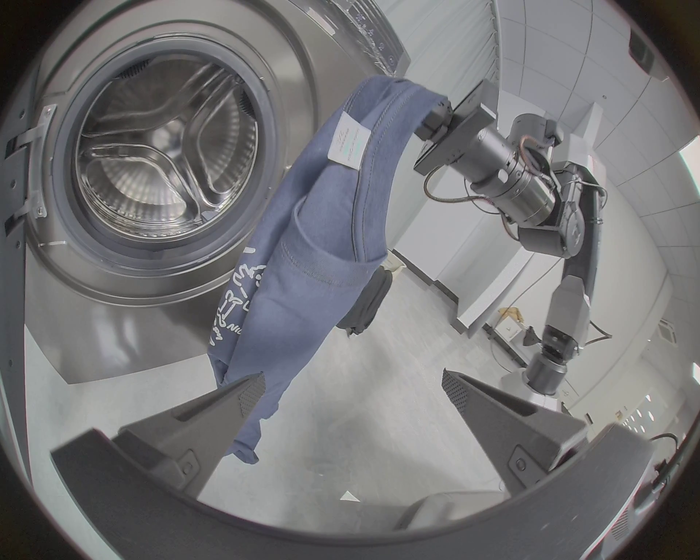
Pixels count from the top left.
In three-dimensional space, how far apart are the spot at pixel (429, 326) and the spot at pixel (427, 388)?
66.7cm
In three-dimensional space, how far apart are the spot at pixel (430, 261) and the spot at pixel (485, 144)?
243.8cm
In three-dimensional space, how far apart are the spot at pixel (335, 450) and the spot at pixel (299, 422)?
12.8cm
As seen in the photo, which lies farther from the camera: the spot at pixel (427, 388) or the spot at pixel (299, 422)?
The spot at pixel (427, 388)
Range to the spot at pixel (429, 326)?
141.4cm
Which one is deeper in the image, the spot at pixel (335, 450) or the spot at pixel (430, 261)?
The spot at pixel (430, 261)
What's the distance to the spot at pixel (435, 251) from the camera position?
231.2cm
How far from the camera would you say the spot at pixel (485, 144) is?
12.3cm
